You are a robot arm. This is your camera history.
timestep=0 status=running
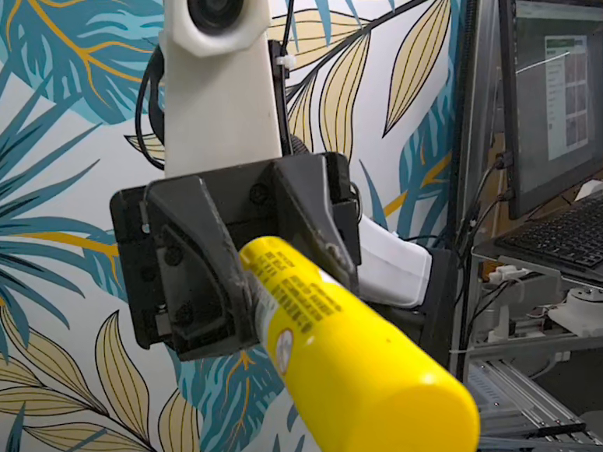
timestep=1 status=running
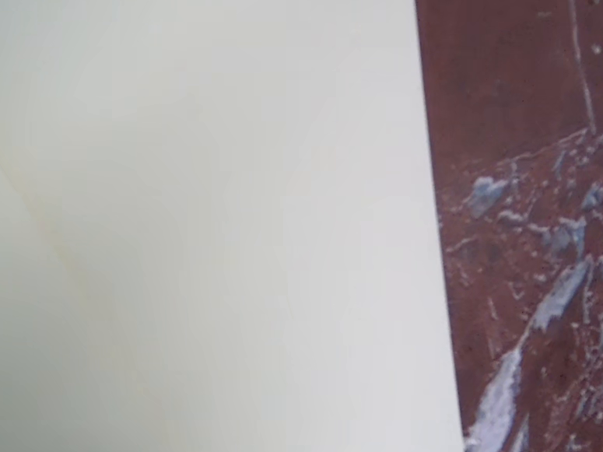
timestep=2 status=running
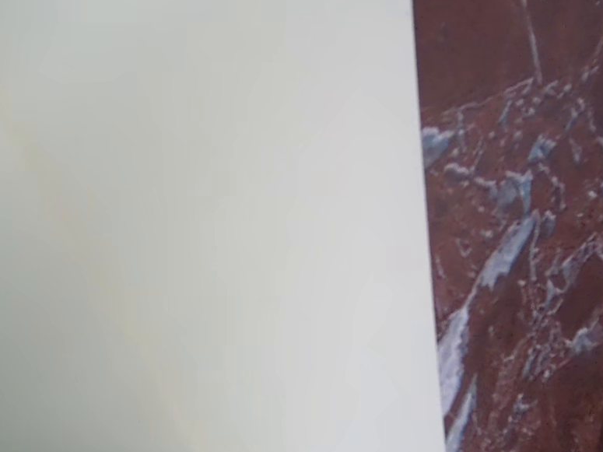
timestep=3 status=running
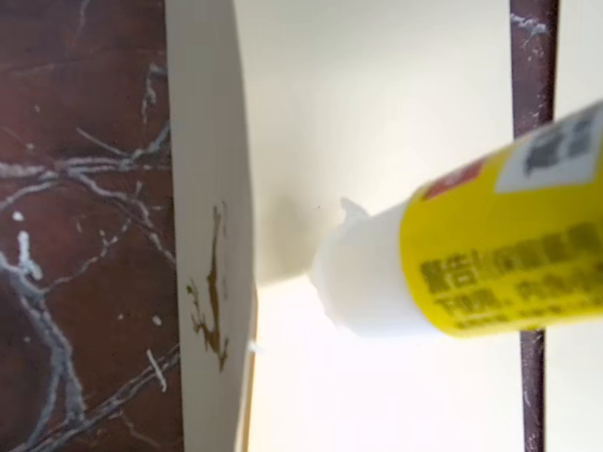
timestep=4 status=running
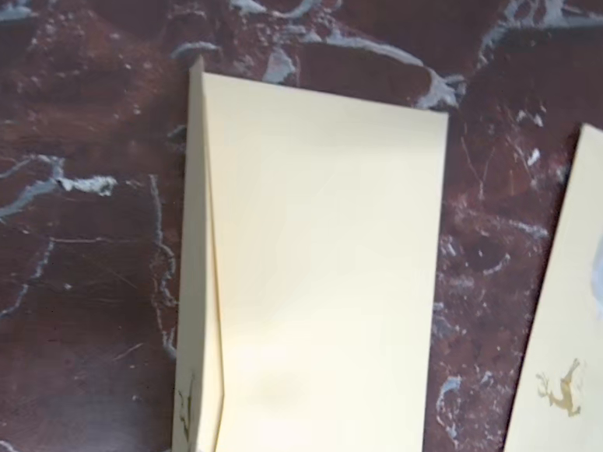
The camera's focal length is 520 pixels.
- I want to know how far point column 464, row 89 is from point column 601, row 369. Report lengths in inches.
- 5.6 inches.
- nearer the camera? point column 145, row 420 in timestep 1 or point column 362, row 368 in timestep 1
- Point column 145, row 420 in timestep 1.
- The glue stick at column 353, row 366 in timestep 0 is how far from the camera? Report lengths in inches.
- 3.5 inches.
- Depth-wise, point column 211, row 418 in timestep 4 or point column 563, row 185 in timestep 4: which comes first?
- Point column 211, row 418 in timestep 4.
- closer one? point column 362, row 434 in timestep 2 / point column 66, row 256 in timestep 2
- Point column 66, row 256 in timestep 2.
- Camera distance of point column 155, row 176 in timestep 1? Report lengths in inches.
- 3.6 inches.
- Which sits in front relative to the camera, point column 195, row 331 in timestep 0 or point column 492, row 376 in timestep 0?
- Point column 195, row 331 in timestep 0.
